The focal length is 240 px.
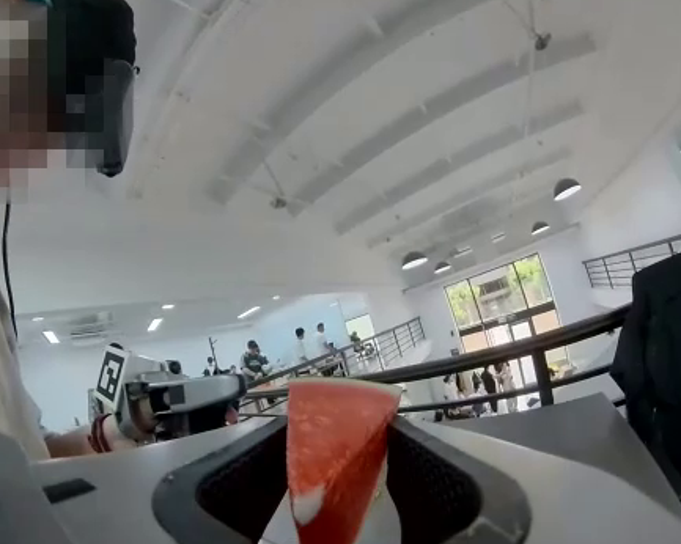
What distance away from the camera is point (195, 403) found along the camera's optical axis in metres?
0.192

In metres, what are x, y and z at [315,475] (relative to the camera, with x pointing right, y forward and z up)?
(-0.009, 0.063, -0.069)

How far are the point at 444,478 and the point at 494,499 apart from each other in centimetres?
1.9

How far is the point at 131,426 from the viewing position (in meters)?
0.174

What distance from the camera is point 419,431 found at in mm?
70

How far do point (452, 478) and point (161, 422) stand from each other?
0.944 feet

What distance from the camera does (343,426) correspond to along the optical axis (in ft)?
0.253

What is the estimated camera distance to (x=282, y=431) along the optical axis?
0.078 meters

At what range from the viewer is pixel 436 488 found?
0.052 meters

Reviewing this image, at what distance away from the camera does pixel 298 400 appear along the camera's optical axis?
88 millimetres

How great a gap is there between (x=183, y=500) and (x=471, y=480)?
0.072 meters

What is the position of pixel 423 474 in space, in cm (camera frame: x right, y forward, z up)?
(2.8, 5.8, -6.5)

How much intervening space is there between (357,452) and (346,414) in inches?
0.61

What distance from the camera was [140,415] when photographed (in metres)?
0.183

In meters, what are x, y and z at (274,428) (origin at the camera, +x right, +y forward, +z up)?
(-0.026, 0.077, -0.059)

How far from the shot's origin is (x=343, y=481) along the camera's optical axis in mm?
64
